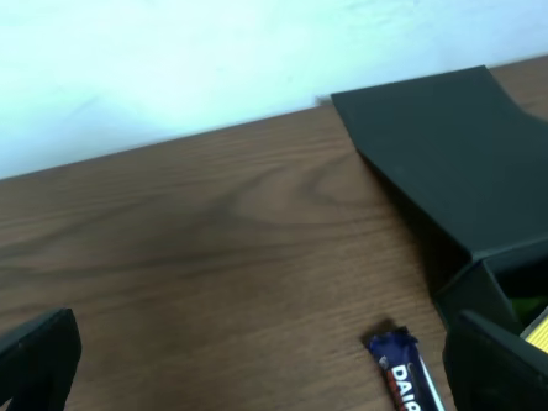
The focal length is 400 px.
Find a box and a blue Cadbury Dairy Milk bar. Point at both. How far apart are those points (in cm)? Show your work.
Box: at (522, 200), depth ~ 31.2 cm
Blue Cadbury Dairy Milk bar: at (394, 344), depth ~ 29.4 cm
Offset across the image ~ 15.1 cm
Depth offset = 31.2 - 29.4 = 1.8 cm
Distance = sqrt(offset across the image**2 + depth offset**2) = sqrt(15.1**2 + 1.8**2) = 15.2 cm
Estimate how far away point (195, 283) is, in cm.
33.9
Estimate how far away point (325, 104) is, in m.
0.496
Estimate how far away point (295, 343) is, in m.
0.312
